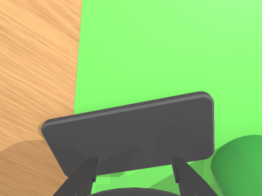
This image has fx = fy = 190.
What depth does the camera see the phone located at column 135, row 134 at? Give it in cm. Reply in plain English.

The phone located at column 135, row 134 appears at a camera distance of 15.5 centimetres.

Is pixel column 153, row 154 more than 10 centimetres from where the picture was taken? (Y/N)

Y

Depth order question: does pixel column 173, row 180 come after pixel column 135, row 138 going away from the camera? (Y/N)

Y

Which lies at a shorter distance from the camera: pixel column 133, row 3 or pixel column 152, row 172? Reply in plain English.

Looking at pixel column 133, row 3 and pixel column 152, row 172, the camera sits closer to pixel column 133, row 3.

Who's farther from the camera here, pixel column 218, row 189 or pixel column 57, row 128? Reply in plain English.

Measured from the camera, the farther of pixel column 218, row 189 and pixel column 57, row 128 is pixel column 218, row 189.

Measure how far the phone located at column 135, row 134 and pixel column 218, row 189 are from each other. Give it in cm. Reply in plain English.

The direct distance between the phone located at column 135, row 134 and pixel column 218, row 189 works out to 12.3 centimetres.

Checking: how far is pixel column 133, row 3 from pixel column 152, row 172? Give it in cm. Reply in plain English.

The distance separating pixel column 133, row 3 and pixel column 152, row 172 is roughly 15.3 centimetres.

